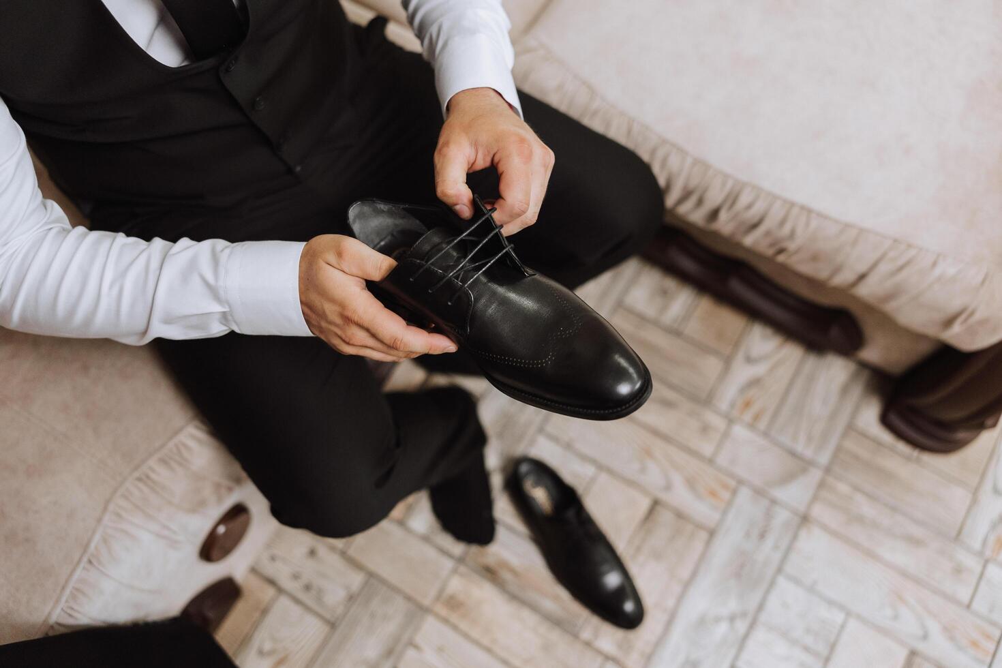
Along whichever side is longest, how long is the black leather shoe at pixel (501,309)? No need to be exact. ~29cm
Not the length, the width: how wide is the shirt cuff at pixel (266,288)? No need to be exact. ~8cm
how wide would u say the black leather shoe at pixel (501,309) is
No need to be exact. ~9cm
